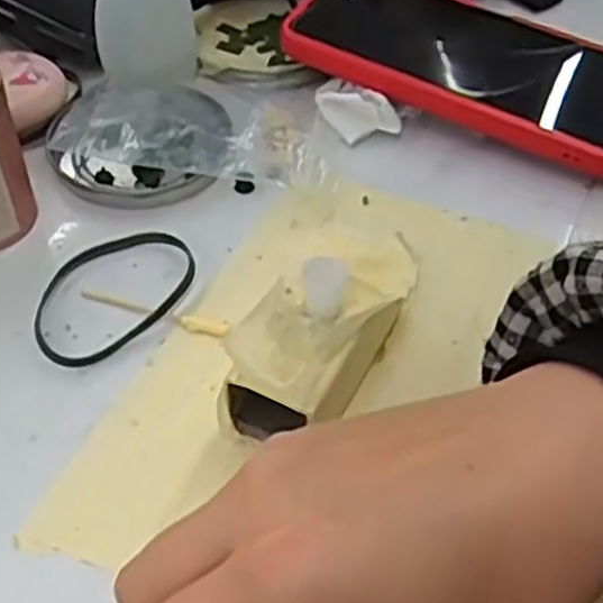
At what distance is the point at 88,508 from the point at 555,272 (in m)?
0.15

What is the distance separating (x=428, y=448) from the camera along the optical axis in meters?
0.20

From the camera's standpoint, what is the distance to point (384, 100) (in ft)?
1.29

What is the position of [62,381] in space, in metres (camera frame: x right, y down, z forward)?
(-0.084, 0.028, 0.301)

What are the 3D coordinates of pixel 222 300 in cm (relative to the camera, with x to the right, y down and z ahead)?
(-3.0, 0.0, 33.2)

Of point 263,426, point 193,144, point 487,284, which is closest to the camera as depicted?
point 263,426

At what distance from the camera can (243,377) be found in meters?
0.26

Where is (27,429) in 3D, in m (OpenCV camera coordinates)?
(-0.092, 0.043, 0.288)

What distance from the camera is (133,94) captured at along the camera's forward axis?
40.8cm

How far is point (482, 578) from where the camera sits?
180 millimetres

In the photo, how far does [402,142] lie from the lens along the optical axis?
1.312 ft

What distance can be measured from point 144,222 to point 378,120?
0.385ft

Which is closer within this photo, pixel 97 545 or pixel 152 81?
pixel 97 545

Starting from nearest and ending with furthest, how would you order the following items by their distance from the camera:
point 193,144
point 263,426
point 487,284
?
1. point 263,426
2. point 487,284
3. point 193,144

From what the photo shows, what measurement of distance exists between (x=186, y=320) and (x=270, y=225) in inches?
2.27

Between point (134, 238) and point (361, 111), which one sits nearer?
point (134, 238)

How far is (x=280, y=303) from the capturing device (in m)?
0.28

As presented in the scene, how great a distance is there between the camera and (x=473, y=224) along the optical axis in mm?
359

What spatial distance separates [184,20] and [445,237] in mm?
162

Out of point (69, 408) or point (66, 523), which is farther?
point (69, 408)

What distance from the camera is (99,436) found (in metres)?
0.29

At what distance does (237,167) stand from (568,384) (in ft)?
0.64

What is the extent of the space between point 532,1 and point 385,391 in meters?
0.28
